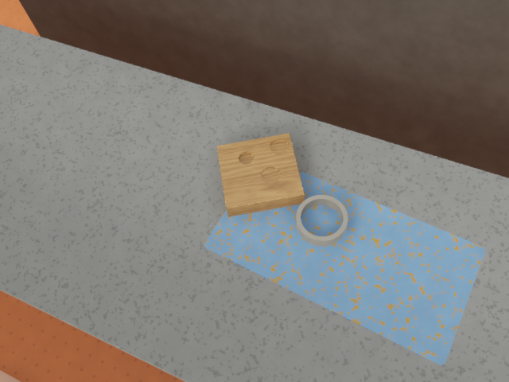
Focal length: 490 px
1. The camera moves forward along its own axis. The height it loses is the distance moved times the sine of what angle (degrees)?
60
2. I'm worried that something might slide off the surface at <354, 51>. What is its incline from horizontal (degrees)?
90
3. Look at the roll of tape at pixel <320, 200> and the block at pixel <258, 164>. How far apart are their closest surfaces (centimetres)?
0.5
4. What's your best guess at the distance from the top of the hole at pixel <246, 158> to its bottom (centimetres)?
0.7
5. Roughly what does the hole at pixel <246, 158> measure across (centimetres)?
2.9
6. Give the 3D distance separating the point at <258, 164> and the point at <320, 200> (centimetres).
13.6
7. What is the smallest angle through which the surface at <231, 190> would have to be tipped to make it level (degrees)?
0
